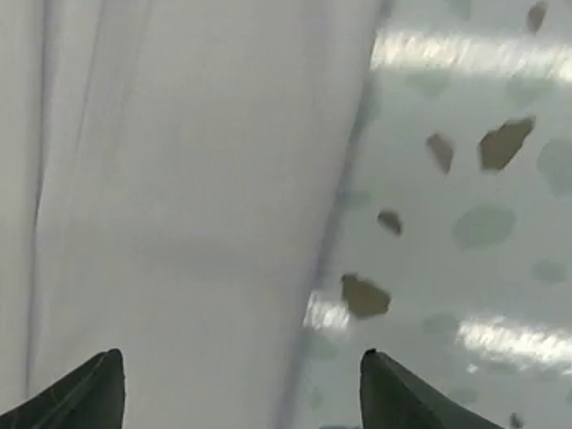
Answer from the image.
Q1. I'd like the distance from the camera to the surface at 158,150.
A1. 0.235 m

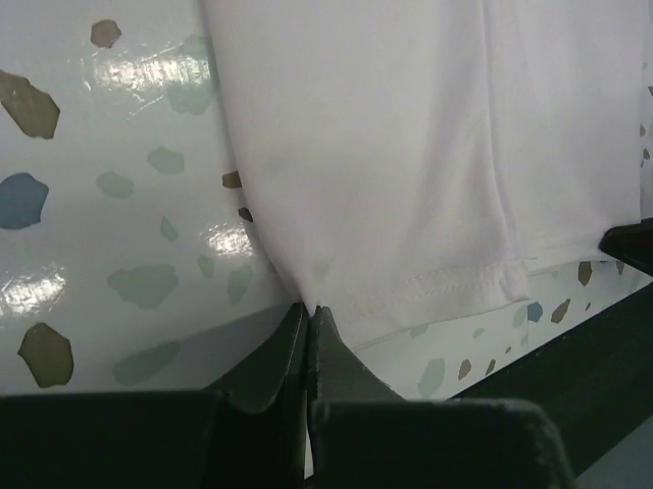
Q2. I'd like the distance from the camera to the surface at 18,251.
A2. 0.108 m

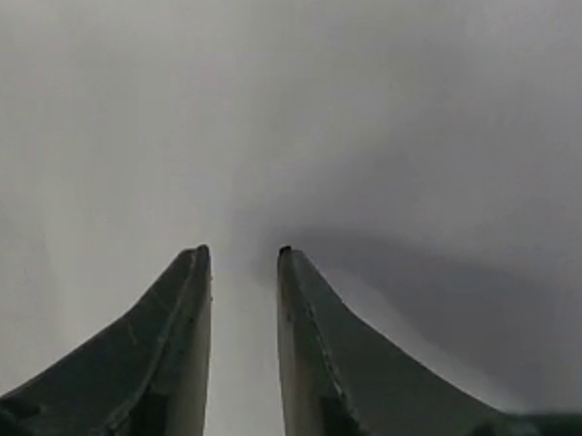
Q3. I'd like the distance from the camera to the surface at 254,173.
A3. 0.178 m

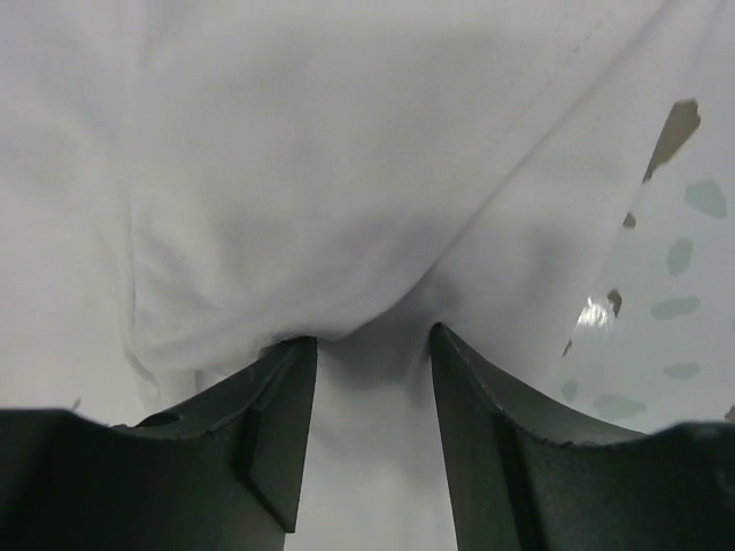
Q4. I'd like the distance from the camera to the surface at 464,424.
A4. 0.096 m

